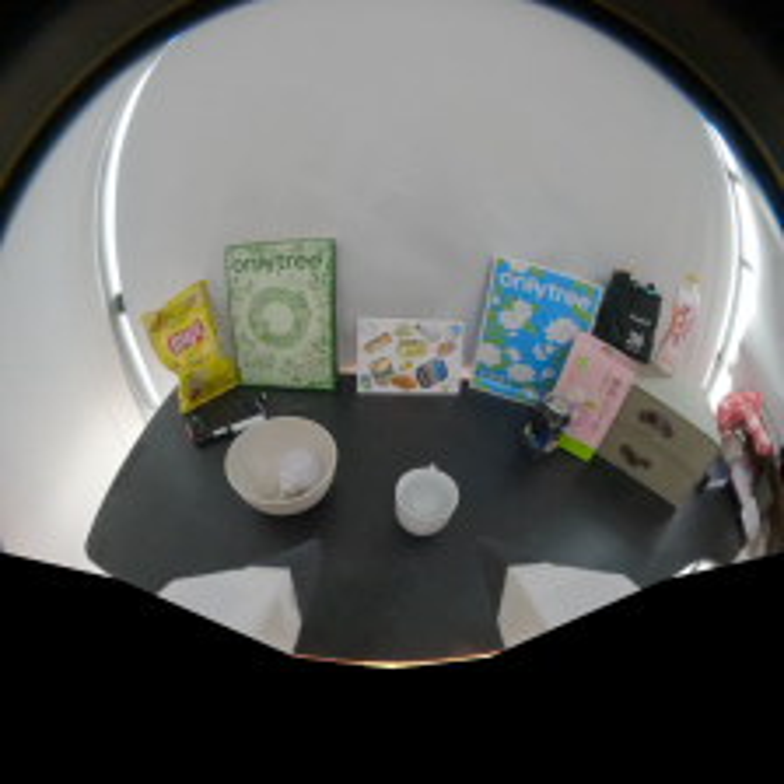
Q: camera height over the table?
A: 14.2 inches
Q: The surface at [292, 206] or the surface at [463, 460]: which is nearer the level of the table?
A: the surface at [463, 460]
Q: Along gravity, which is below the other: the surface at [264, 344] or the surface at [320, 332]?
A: the surface at [264, 344]
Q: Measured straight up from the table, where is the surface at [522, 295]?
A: 8.8 inches
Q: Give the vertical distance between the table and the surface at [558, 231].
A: 14.0 inches
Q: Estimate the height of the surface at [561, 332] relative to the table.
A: 7.0 inches
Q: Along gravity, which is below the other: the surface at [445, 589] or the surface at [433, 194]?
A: the surface at [445, 589]
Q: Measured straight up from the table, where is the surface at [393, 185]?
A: 15.3 inches
